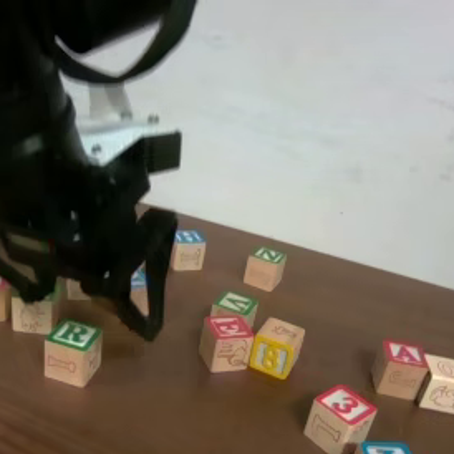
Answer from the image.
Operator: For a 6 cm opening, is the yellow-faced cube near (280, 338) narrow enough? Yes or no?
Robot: Yes
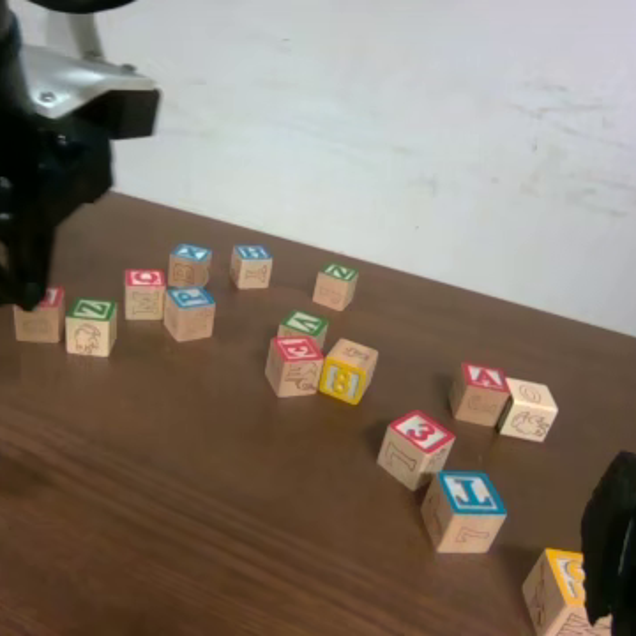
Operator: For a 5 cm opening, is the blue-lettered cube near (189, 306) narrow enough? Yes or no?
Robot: Yes
